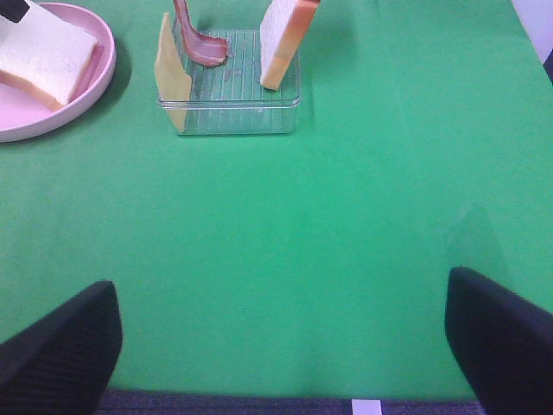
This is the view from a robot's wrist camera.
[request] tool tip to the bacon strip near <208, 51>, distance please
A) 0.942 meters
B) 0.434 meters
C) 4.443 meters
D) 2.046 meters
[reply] B)
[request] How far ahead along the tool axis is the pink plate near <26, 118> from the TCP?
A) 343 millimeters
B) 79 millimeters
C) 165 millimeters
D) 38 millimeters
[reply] A)
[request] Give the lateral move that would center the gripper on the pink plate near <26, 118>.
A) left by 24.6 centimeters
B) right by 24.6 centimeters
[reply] A)
